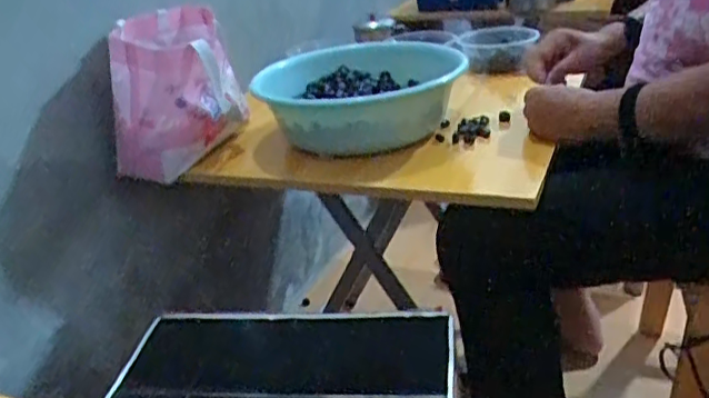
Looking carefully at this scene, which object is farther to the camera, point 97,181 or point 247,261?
point 247,261

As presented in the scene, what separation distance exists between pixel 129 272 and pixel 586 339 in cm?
81.9

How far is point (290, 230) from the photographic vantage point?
1.453m

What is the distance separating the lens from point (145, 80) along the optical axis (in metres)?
0.846

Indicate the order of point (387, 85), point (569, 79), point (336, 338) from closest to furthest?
point (336, 338) → point (569, 79) → point (387, 85)

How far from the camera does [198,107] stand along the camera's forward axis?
0.906m

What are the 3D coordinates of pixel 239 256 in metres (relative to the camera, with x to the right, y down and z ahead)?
(-0.239, 0.119, 1.356)

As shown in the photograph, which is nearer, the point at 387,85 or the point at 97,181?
the point at 97,181

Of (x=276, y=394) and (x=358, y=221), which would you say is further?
(x=358, y=221)

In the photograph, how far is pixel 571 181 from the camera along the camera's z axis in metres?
0.800

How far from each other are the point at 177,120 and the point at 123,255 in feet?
0.722

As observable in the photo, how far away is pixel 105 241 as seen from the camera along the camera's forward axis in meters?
0.915

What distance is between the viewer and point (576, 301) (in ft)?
3.595

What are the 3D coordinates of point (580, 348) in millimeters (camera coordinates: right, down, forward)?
(425, 281, 1229)

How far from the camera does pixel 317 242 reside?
59.81 inches

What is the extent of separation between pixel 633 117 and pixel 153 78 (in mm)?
582

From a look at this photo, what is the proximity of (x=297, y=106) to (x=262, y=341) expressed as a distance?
0.314 meters

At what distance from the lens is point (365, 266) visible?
3.637 feet

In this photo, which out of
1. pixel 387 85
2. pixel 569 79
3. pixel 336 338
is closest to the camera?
pixel 336 338

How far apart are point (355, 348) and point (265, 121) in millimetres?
417

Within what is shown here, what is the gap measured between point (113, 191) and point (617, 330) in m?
1.028

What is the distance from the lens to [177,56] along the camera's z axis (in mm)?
840

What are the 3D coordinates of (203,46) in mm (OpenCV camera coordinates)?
(-201, -204, 874)
